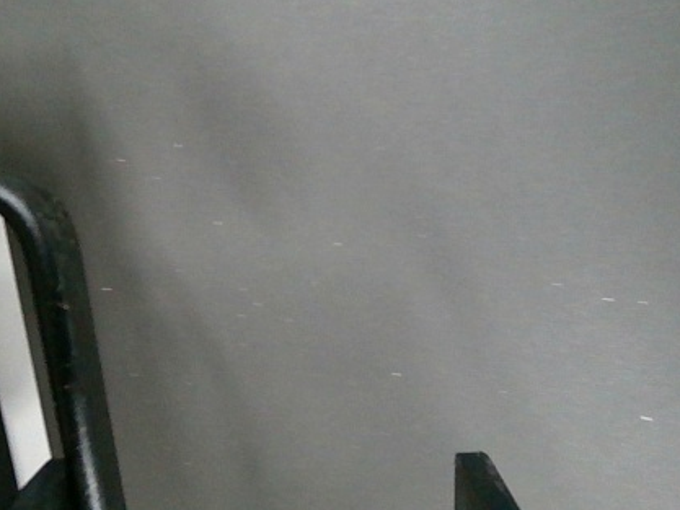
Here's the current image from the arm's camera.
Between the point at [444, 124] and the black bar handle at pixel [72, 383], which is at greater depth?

the point at [444, 124]

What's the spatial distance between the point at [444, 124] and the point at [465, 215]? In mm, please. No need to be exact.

about 40mm

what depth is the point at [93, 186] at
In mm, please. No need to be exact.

about 277mm

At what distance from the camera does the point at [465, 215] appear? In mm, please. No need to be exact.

about 276mm

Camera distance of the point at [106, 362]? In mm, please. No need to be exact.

about 294mm

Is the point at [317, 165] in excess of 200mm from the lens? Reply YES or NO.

YES

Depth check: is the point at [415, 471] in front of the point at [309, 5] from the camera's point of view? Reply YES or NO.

NO

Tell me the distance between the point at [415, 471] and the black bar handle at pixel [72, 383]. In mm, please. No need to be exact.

about 211mm

